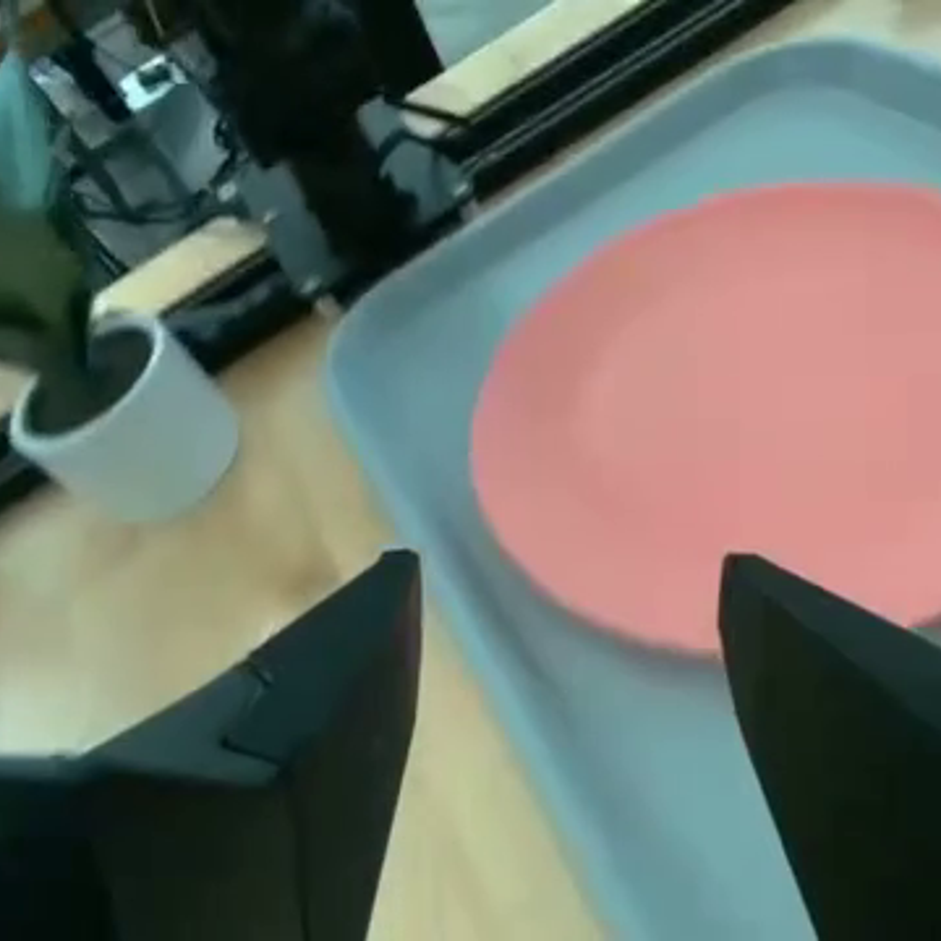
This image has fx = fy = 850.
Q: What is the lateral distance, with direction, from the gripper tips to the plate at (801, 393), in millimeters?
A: right by 123 millimeters
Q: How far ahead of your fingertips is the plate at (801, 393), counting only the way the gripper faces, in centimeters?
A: 25.4 centimeters
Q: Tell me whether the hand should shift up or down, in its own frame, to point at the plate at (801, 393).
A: down
